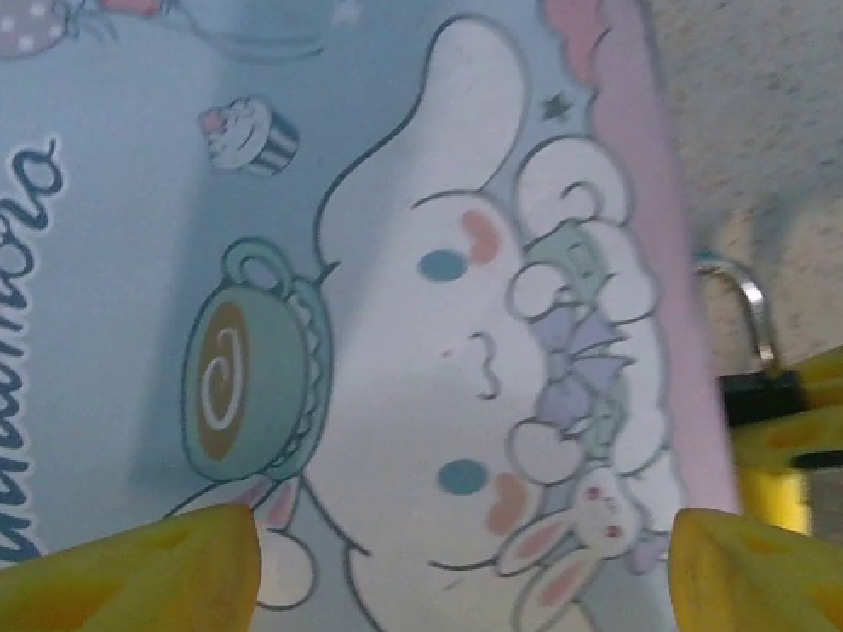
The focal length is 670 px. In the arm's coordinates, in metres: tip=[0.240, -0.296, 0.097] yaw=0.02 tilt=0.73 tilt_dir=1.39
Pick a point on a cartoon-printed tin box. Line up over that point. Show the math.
Cartoon-printed tin box: pixel (300, 229)
Where the gripper would land: (450, 536)
Offset right in the image: about -0.025 m
Offset up in the image: about 0.049 m
Image right, in the arm's axes = (cos(yaw), sin(yaw)) = (cos(0.02), sin(0.02)) = (1.000, 0.020)
Image up, in the arm's axes = (-sin(yaw), cos(yaw)) = (-0.020, 1.000)
Move = offset right * image right + offset up * image up = -0.025 * (1.000, 0.020) + 0.049 * (-0.020, 1.000) = (-0.026, 0.049) m
Goal = tip + move = (0.240, -0.296) + (-0.026, 0.049) = (0.214, -0.247) m
Length of the move = sqrt((-0.026)^2 + 0.049^2) = 0.055 m
Lined up already (within 0.02 m)? 0.055 >= 0.02, so no
